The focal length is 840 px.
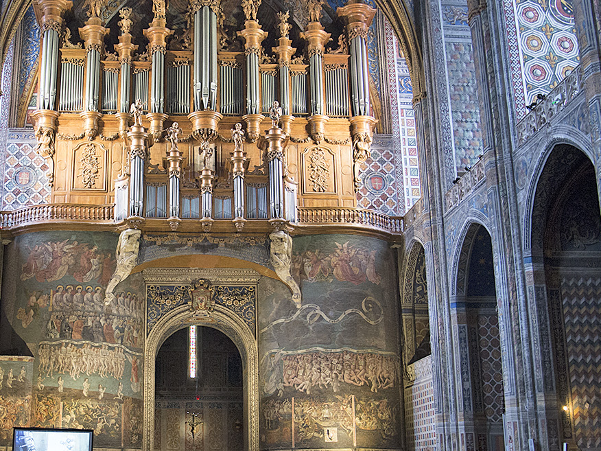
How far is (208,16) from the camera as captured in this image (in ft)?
89.1

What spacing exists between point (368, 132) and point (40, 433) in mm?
13994

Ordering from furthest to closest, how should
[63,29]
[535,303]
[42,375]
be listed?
1. [63,29]
2. [42,375]
3. [535,303]

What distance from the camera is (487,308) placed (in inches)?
860

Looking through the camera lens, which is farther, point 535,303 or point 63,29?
point 63,29

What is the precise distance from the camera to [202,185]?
24.7m

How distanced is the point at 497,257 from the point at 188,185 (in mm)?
10399

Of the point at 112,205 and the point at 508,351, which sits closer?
the point at 508,351

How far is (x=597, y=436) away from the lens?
56.1 ft

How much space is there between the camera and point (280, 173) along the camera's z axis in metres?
25.2

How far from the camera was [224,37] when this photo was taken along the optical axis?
2847 centimetres

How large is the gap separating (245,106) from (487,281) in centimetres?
972

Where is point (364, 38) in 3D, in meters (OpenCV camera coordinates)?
(2.04, -6.10, 28.16)

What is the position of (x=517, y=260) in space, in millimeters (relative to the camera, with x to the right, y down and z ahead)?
(4315, 719, 17460)

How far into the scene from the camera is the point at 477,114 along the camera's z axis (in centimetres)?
2301

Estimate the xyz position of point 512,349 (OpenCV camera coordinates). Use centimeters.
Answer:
(420, 249, 1732)

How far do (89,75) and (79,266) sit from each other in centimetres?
620

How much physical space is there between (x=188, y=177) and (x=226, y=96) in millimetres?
3383

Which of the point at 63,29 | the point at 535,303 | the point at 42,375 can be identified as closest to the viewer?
the point at 535,303

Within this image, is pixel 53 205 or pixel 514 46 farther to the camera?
pixel 53 205

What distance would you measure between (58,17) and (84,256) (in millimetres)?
8119

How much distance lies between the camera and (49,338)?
2309 centimetres

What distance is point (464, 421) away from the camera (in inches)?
818
